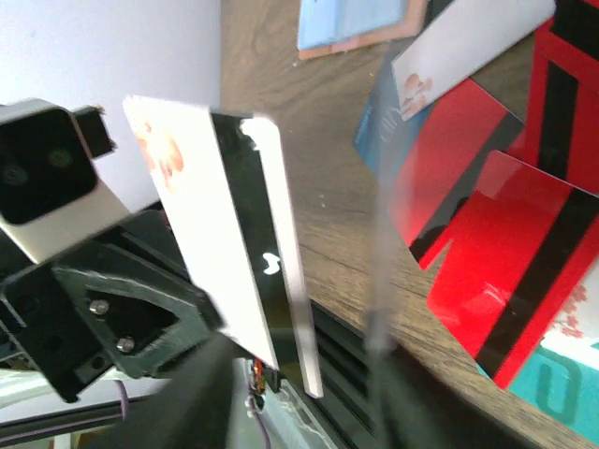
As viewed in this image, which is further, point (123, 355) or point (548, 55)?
point (123, 355)

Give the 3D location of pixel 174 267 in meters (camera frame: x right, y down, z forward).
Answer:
(-0.048, 0.017, 0.143)

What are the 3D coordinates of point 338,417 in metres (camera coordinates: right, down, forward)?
(0.031, 0.148, 0.278)

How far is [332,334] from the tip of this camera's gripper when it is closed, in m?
0.201

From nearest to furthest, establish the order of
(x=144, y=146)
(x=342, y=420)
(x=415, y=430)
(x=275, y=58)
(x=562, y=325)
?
(x=415, y=430) → (x=144, y=146) → (x=562, y=325) → (x=342, y=420) → (x=275, y=58)

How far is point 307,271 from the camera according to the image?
1.085 feet

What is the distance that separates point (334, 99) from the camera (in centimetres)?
27.5

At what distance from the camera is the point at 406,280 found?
0.673ft

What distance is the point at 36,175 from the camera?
0.153 m

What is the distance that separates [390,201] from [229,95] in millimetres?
461

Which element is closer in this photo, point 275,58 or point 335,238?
point 335,238

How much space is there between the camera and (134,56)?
0.654m

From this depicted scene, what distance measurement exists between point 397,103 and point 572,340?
14.2cm

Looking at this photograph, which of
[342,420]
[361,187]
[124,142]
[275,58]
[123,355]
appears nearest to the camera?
[123,355]

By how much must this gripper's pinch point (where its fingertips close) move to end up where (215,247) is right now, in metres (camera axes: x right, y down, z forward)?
(-0.024, -0.028, 0.006)

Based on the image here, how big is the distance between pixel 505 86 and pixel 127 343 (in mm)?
195

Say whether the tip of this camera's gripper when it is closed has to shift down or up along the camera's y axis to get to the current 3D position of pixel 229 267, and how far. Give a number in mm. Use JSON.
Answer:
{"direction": "up", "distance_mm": 23}

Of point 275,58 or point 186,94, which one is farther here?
point 186,94

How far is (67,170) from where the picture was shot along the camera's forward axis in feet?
0.532

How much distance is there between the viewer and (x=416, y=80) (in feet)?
0.632

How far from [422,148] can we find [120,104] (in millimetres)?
628

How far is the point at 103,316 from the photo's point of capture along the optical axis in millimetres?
160

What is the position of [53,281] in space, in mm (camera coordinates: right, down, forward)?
(-107, 25, 159)

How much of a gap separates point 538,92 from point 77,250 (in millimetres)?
197

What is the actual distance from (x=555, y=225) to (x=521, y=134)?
1.47 inches

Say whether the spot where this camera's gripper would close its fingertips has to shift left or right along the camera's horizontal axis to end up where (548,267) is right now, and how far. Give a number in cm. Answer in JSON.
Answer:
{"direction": "right", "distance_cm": 9.0}

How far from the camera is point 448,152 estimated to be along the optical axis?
0.571ft
